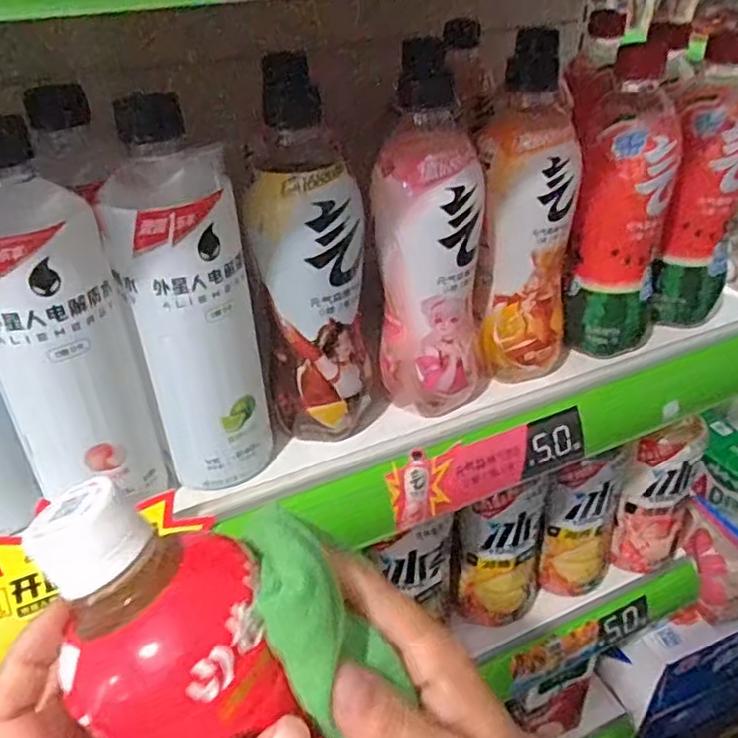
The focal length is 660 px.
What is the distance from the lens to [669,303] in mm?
519

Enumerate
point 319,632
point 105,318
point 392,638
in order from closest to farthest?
point 319,632, point 392,638, point 105,318

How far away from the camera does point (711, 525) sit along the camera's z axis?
86.8 centimetres

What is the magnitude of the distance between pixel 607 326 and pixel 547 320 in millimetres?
60

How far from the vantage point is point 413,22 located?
0.521 metres

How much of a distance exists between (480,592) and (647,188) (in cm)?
40.2

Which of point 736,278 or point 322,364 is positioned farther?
point 736,278

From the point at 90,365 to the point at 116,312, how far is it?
29 mm

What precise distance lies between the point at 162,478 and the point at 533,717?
0.699 m

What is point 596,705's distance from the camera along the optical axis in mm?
915

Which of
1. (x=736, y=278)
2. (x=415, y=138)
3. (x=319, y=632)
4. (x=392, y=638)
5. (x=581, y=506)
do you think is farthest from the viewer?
(x=736, y=278)

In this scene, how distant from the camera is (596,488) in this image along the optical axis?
60.1 cm

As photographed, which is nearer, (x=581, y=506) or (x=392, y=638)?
(x=392, y=638)

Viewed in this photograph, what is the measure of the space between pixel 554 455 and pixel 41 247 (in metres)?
0.340

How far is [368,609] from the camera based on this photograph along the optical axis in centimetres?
23.5

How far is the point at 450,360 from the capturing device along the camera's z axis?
422 mm

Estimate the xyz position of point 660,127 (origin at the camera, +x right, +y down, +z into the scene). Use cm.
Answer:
(18.5, -15.3, 42.0)

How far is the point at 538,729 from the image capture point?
2.840ft

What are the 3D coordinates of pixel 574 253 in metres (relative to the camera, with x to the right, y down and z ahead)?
(0.147, -0.083, 0.473)

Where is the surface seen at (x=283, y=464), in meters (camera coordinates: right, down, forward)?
(-0.054, 0.061, 0.422)

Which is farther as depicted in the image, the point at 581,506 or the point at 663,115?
the point at 581,506

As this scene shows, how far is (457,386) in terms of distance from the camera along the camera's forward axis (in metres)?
0.436

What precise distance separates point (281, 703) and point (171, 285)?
0.202 m
